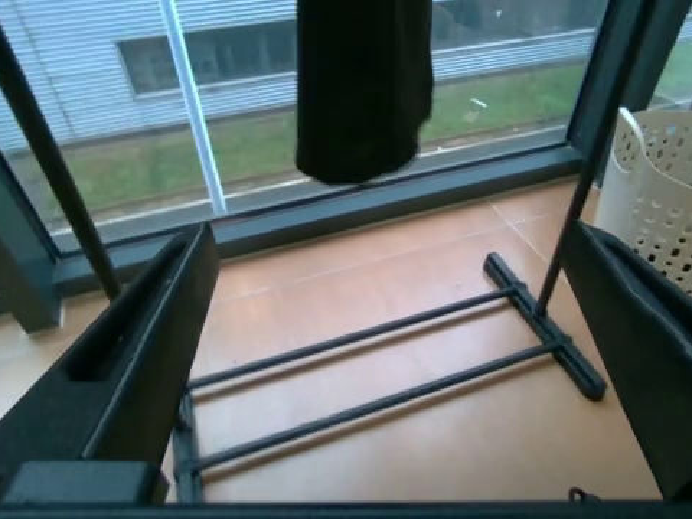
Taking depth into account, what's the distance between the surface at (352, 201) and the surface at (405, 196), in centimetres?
15.3 centimetres
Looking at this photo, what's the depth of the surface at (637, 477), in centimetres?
80.7 centimetres
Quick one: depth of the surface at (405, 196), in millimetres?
1336 millimetres
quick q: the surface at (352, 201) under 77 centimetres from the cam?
no
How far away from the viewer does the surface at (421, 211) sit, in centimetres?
137.7 centimetres
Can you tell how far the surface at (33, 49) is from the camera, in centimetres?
89.9 centimetres
